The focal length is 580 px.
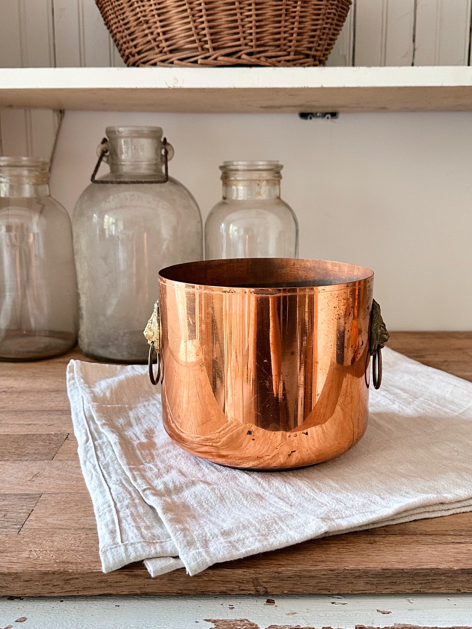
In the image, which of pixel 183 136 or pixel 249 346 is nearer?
pixel 249 346

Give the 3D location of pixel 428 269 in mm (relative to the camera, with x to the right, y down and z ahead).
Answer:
(333, -78, 1007)

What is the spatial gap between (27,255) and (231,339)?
505 millimetres

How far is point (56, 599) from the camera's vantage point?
380mm

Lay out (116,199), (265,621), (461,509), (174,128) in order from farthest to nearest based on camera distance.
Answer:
1. (174,128)
2. (116,199)
3. (461,509)
4. (265,621)

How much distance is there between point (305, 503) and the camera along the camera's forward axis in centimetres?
43

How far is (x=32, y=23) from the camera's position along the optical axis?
0.90 m

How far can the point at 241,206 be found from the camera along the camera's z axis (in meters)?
0.85

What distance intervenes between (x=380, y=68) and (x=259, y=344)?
0.42 m

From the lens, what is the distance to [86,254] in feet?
2.72

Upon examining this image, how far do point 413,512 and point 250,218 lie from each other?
0.52m

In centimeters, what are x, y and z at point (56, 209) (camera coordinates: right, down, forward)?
(-26, -15, 86)

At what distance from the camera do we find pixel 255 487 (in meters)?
0.45

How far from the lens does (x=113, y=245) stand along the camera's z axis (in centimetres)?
81

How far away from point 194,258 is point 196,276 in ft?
0.90

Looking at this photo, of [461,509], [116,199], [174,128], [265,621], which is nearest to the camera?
[265,621]

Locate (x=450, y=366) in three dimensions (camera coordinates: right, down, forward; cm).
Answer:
(29, 7, 79)

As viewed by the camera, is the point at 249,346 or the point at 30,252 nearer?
the point at 249,346

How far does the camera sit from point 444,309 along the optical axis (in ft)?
3.35

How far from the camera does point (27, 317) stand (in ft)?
2.84

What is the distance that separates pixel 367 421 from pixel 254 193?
1.39ft

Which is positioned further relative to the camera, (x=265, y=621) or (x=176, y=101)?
(x=176, y=101)

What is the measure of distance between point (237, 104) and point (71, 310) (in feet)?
1.30
